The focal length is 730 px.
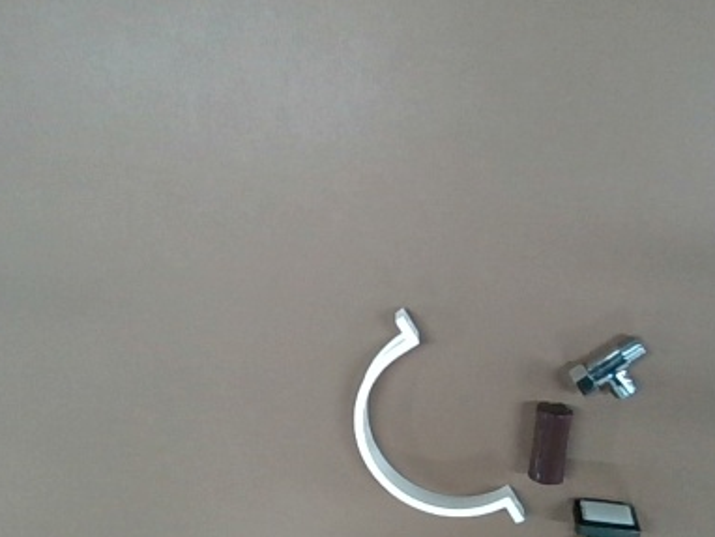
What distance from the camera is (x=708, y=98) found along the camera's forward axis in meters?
0.520

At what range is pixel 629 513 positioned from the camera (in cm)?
56.1

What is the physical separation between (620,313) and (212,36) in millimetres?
377

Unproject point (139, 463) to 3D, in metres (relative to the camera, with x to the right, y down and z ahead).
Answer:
(-0.194, 0.174, 0.644)

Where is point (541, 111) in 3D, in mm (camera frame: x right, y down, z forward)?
(137, -116, 541)

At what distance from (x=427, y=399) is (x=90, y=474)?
0.315 m

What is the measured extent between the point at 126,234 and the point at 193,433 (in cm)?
17.8

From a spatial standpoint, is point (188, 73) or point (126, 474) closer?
point (188, 73)

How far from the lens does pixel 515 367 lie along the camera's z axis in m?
0.575

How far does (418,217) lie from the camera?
0.569m

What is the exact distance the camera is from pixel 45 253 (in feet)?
2.050

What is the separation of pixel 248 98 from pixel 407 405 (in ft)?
0.898

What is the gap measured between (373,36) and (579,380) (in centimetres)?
30.2

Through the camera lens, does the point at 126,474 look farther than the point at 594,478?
Yes

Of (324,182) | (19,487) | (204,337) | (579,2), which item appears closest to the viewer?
(579,2)

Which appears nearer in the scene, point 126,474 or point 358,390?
point 358,390

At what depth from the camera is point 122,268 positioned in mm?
616

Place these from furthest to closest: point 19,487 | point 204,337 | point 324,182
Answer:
point 19,487 > point 204,337 > point 324,182

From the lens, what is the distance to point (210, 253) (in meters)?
0.601

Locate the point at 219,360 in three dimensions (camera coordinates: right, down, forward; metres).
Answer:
(-0.115, 0.078, 0.615)

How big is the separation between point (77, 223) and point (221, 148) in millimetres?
140

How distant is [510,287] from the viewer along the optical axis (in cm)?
56.5

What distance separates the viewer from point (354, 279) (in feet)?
1.920
